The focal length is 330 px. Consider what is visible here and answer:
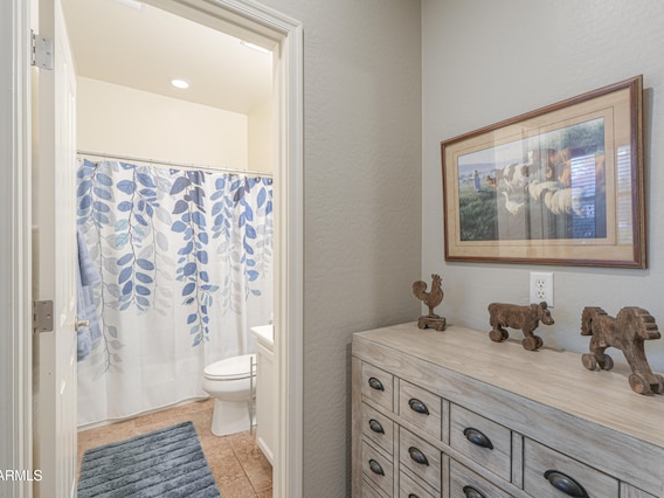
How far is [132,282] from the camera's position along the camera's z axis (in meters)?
2.53

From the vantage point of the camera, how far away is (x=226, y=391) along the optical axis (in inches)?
85.5

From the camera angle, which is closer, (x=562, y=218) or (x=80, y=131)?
(x=562, y=218)

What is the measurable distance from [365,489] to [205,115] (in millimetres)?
3525

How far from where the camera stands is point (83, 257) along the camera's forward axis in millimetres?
2010

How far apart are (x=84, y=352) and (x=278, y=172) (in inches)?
54.1

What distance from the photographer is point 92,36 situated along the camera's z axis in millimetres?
2337

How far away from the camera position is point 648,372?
797 millimetres

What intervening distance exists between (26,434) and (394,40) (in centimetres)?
198

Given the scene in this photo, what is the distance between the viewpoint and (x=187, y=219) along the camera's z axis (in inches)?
109

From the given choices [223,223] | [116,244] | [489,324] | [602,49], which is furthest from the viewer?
[223,223]

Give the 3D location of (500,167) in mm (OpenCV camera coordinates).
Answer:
(674, -324, 1306)

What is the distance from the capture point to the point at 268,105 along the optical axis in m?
3.27

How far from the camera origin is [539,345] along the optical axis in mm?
1123

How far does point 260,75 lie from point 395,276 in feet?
7.40

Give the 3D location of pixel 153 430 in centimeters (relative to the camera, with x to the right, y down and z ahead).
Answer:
(-126, 128, 233)

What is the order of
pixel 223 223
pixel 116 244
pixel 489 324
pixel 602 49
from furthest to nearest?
pixel 223 223
pixel 116 244
pixel 489 324
pixel 602 49

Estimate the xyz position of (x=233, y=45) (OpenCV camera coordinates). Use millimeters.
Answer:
(-719, -1488, 2400)

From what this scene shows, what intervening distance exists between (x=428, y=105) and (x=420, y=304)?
99 centimetres

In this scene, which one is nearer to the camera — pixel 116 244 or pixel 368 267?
pixel 368 267

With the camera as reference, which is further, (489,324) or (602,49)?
(489,324)

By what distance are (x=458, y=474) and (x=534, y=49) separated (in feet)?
4.78

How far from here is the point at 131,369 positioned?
2520 millimetres
